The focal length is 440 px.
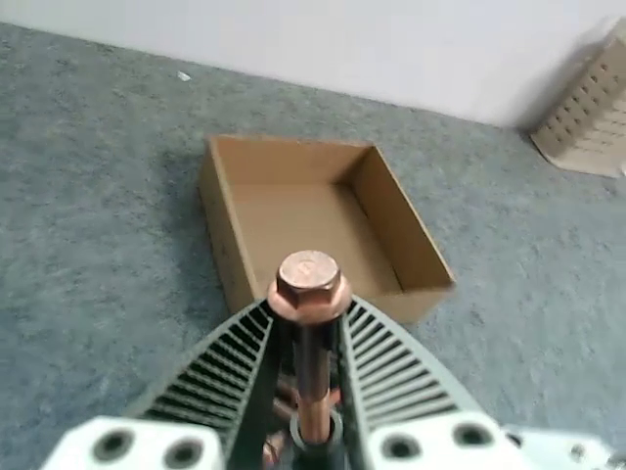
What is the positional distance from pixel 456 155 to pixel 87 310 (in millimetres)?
437

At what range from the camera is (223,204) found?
0.974ft

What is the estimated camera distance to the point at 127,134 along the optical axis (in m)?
0.37

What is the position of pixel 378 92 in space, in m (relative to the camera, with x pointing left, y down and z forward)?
(-0.081, -0.175, 0.546)

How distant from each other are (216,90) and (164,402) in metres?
0.41

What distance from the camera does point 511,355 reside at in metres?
0.36

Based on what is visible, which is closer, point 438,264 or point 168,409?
point 168,409

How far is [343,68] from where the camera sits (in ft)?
1.67

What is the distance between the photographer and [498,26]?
1.677ft

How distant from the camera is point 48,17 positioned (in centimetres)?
40.4

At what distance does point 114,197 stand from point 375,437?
0.30m

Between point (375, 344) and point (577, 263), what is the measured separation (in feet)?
1.55

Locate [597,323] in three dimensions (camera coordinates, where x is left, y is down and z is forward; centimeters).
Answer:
(-27.7, 8.6, 43.1)

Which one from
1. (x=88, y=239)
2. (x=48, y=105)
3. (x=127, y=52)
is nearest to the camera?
(x=88, y=239)

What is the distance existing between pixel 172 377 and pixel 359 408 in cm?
3.9

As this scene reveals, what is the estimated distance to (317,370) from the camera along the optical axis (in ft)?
0.39

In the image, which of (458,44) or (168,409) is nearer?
(168,409)

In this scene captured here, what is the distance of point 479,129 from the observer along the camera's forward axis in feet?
1.98

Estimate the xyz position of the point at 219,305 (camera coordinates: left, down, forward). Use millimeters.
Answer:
(63, 47, 299)

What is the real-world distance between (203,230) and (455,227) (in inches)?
9.92

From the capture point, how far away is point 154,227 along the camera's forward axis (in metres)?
0.32

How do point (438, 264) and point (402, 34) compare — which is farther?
point (402, 34)

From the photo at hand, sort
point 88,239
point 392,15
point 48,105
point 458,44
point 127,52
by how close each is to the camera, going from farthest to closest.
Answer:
point 458,44
point 392,15
point 127,52
point 48,105
point 88,239
